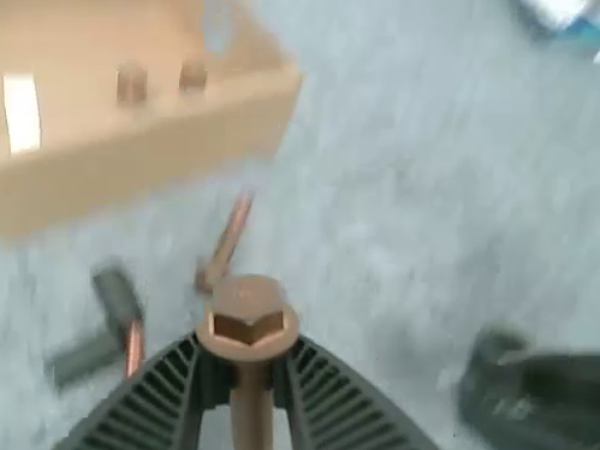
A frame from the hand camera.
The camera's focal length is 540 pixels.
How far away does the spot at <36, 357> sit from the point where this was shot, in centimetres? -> 26.4 centimetres
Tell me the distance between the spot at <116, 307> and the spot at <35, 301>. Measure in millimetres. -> 45 millimetres
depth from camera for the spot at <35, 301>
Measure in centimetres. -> 28.1 centimetres
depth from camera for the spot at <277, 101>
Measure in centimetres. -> 33.0 centimetres
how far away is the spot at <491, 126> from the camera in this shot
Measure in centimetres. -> 49.2 centimetres
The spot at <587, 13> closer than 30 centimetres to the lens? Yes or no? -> No
